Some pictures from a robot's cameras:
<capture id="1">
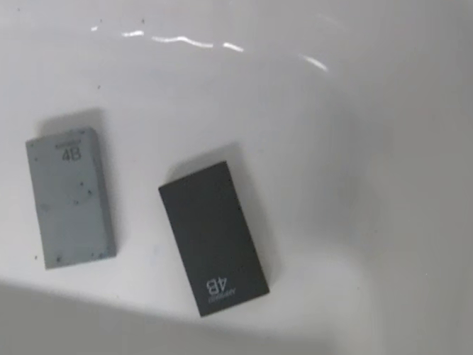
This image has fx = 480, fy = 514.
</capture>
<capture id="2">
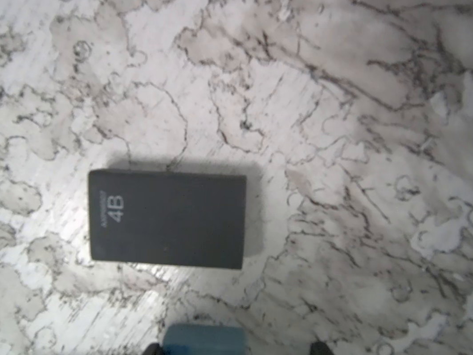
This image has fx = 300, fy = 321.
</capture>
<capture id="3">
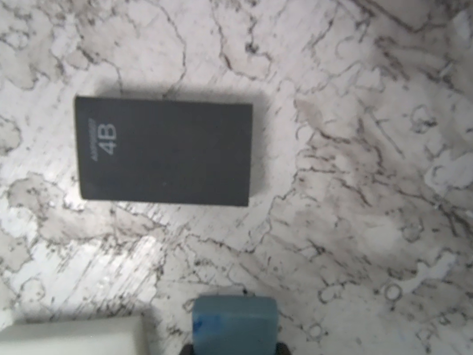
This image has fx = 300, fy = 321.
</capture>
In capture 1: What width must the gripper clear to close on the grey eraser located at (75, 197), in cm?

2.6 cm

